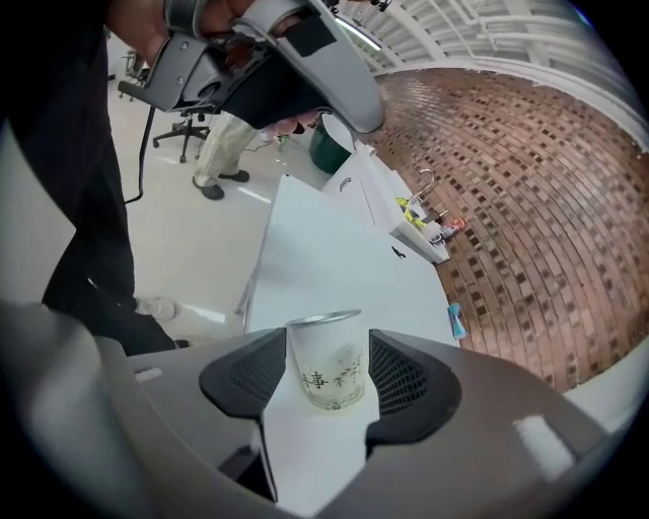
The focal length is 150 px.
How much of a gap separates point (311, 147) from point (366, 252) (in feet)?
8.989

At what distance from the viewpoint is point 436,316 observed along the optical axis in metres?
0.429

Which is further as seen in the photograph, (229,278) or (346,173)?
(346,173)

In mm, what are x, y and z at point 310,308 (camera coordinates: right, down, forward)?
(-20, 67, 189)

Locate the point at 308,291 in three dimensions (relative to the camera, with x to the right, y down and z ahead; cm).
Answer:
(-2.3, 4.7, 20.0)

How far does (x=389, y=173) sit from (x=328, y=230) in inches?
52.24

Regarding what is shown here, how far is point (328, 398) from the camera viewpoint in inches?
4.31

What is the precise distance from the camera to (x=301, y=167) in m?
1.984

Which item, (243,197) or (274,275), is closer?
(274,275)

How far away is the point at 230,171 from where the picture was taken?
111.9 centimetres

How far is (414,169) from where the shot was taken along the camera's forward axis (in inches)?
44.75

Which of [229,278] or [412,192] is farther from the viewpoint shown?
[412,192]

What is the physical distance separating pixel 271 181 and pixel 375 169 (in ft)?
3.737

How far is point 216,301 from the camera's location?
72.4 cm

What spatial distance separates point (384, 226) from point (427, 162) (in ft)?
3.226

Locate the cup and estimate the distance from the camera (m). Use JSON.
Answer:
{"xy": [326, 381], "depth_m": 0.110}

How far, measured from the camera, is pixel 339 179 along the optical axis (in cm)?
122.0

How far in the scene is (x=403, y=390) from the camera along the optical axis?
0.067 m
